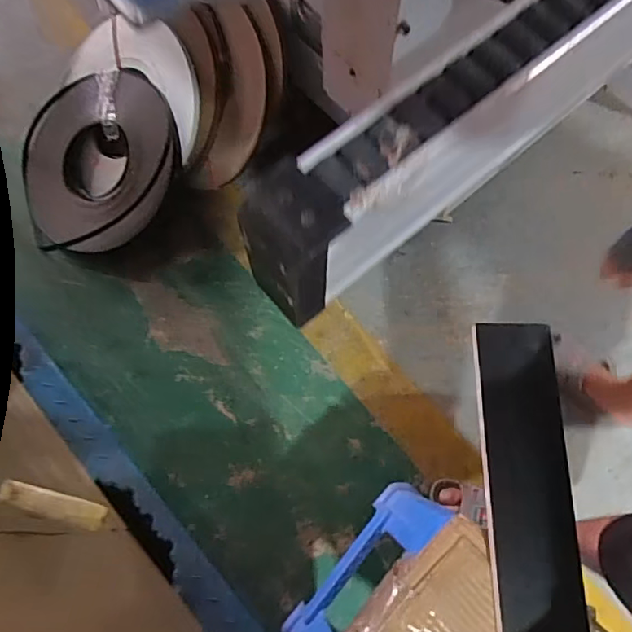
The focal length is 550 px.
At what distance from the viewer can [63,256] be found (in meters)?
1.183

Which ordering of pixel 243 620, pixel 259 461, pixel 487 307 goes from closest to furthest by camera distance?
1. pixel 243 620
2. pixel 259 461
3. pixel 487 307

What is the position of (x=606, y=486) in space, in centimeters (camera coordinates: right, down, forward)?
(55.9, 32.9, 105.1)

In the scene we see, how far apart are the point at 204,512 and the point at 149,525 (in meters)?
0.153

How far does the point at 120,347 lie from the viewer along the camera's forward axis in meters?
1.129

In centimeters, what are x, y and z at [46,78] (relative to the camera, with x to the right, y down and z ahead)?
(-63.5, -55.8, 128.4)

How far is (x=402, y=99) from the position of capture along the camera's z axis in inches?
10.62

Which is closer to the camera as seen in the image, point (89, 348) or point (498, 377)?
point (498, 377)

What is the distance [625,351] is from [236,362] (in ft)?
2.591

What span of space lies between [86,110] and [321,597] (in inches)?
42.27

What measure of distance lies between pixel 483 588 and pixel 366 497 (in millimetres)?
474

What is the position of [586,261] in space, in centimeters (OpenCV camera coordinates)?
(59.5, -12.1, 119.9)

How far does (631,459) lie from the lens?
106.0cm

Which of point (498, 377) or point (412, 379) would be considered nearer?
point (498, 377)

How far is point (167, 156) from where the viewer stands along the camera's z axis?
1.134 metres

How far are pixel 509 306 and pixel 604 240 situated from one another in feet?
0.898

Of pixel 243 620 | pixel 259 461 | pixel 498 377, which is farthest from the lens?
pixel 259 461

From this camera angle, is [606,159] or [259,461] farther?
[606,159]

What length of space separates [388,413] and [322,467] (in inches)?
6.72

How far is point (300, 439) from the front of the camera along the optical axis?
3.519 feet

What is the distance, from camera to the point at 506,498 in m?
0.609

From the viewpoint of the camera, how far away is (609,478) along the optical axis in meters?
1.054

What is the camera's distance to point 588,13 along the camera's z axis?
281mm
